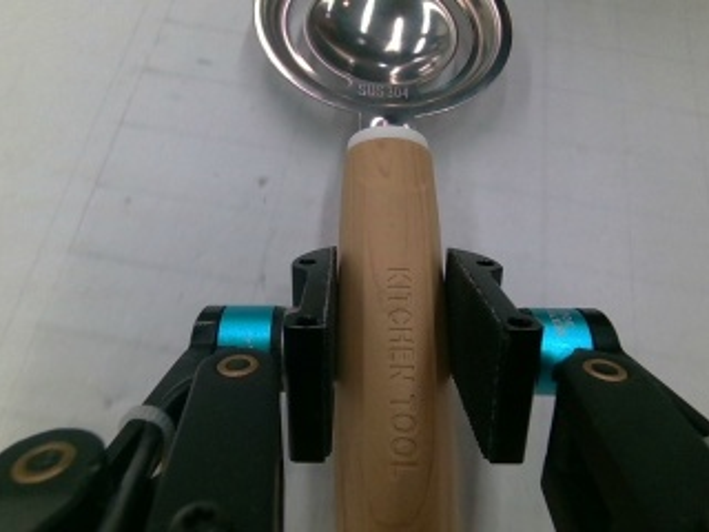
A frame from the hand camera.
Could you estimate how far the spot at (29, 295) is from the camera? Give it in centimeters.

11.3 centimetres

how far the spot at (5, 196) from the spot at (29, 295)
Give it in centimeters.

2.9 centimetres

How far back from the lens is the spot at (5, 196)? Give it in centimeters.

12.2 centimetres

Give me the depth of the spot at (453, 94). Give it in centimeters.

11.4 centimetres

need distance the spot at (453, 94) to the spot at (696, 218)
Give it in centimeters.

8.0 centimetres

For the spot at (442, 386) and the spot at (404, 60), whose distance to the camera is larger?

the spot at (404, 60)

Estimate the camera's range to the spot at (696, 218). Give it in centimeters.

13.5 centimetres

